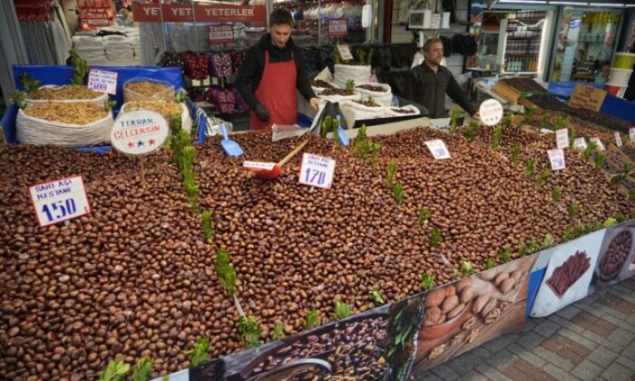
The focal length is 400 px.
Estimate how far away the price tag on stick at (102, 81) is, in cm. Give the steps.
Endpoints: (87, 79), (117, 84)
Real span ≈ 25.3 cm
Apparent span = sqrt((117 - 87)^2 + (84 - 79)^2) = 30 px
Distance from the camera = focal length * real span / apparent span = 400 * 25.3 / 30 = 337.3 cm
